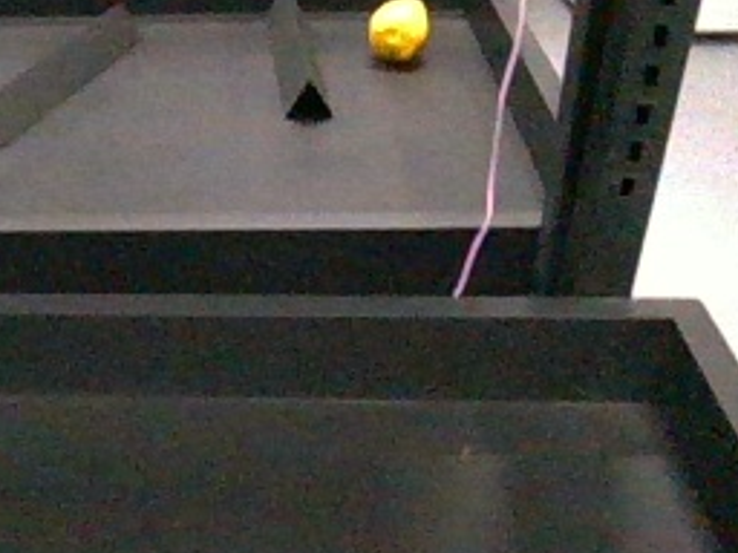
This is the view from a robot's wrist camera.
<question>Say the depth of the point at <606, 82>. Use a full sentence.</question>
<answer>The distance between the lens and the point at <606, 82> is 29.9 inches.</answer>
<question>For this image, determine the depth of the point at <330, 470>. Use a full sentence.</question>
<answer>By my estimate, the point at <330, 470> is 29.2 inches from the camera.</answer>
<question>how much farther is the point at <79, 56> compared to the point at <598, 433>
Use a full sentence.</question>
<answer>The depth of the point at <79, 56> exceeds that of the point at <598, 433> by 21.1 inches.</answer>
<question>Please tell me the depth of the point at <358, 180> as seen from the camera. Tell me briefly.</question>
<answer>The depth of the point at <358, 180> is 43.5 inches.</answer>
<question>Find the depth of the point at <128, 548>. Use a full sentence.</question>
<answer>The camera's distance to the point at <128, 548> comes out to 26.2 inches.</answer>
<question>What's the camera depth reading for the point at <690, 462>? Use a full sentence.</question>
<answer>The distance between the lens and the point at <690, 462> is 29.5 inches.</answer>
